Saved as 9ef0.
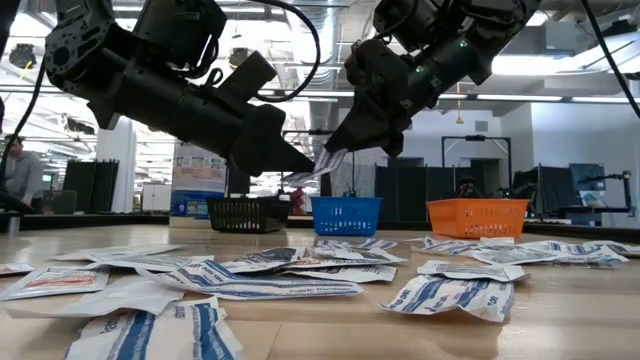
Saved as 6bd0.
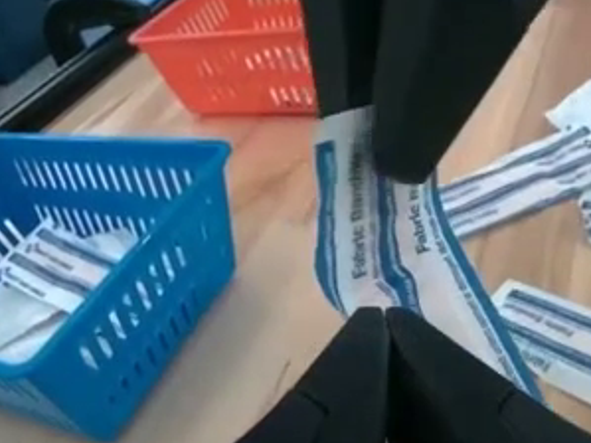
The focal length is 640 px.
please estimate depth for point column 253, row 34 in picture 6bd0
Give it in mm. 333 millimeters.
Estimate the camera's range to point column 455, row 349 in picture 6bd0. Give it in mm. 87 millimeters.
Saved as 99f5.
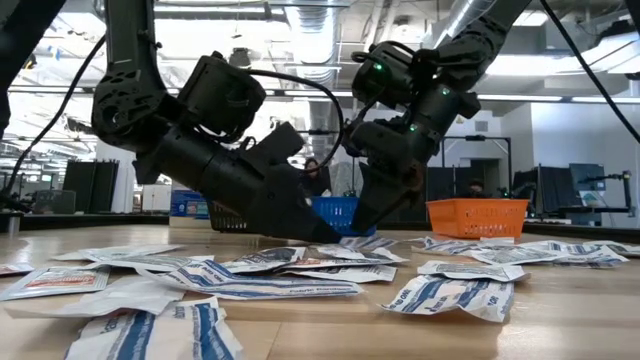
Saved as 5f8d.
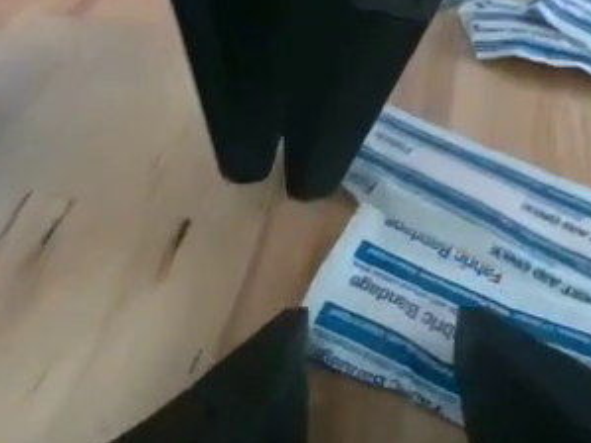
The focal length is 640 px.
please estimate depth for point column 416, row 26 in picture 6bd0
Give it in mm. 99 millimeters.
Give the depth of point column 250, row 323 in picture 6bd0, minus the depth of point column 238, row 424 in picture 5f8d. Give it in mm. 179 millimeters.
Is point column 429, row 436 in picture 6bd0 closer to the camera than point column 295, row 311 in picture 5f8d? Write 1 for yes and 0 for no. 1
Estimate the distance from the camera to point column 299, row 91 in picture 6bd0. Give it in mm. 353 millimeters.
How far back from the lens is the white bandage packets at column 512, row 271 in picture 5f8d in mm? 122 millimeters.
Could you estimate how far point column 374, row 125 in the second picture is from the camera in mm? 105 millimeters.
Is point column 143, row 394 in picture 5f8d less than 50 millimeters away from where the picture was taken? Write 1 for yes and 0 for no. 0
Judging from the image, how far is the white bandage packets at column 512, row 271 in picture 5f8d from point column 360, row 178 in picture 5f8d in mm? 39 millimeters.
